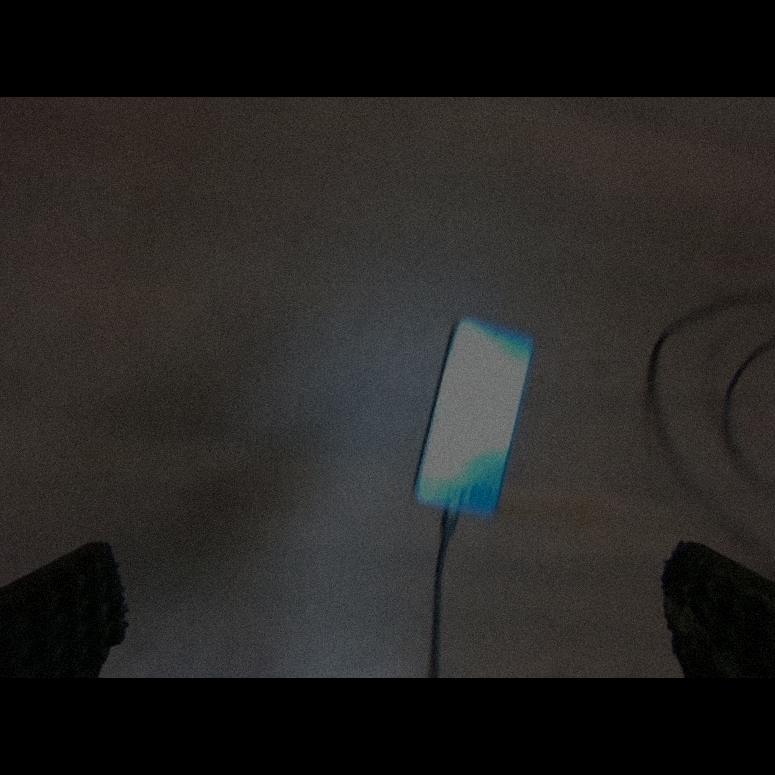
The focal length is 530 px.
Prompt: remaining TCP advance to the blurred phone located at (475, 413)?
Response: ~33.4 cm

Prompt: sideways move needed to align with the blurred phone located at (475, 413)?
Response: Right by 8.4 cm

